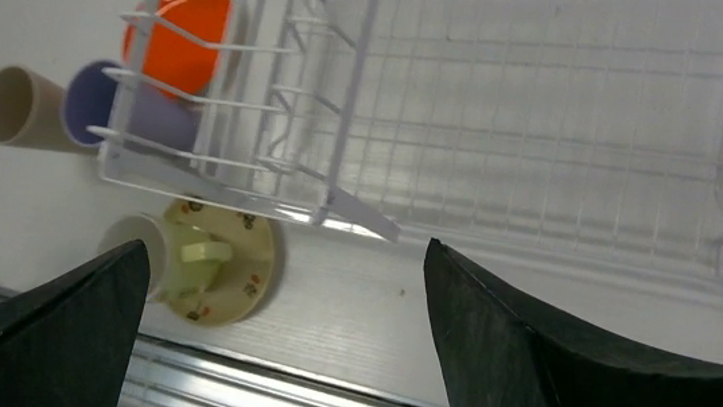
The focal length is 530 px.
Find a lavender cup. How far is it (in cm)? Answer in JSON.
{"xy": [162, 121], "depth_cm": 54.2}
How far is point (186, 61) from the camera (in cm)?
61.5
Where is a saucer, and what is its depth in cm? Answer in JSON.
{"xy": [243, 283], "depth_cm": 55.8}
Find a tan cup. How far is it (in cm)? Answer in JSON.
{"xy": [20, 103], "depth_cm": 59.5}
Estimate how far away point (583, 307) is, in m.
0.444
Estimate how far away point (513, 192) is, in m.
0.476
